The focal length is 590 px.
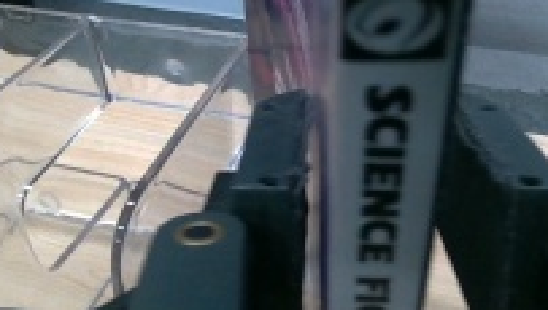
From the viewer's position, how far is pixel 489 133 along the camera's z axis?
8.6 centimetres

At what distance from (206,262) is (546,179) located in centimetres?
4.4

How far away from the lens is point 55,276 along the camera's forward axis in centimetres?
34.4

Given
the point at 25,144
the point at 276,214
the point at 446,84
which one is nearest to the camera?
the point at 446,84

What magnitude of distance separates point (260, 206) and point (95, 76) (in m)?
0.23

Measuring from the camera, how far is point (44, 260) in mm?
353

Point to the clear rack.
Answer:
(6, 171)

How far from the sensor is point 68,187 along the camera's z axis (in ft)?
1.28

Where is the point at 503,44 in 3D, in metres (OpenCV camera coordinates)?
(0.667, -0.321, 1.631)

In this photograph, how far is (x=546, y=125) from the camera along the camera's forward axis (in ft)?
4.46

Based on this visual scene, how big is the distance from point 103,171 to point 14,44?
12.6 cm

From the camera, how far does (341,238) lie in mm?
63

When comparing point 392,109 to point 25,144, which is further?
point 25,144

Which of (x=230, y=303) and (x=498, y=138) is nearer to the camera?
(x=230, y=303)

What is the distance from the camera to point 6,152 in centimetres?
28.0

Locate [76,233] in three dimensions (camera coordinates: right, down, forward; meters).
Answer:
(-0.116, 0.046, 0.367)

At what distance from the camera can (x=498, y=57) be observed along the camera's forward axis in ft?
5.22

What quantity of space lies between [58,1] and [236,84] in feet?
6.02
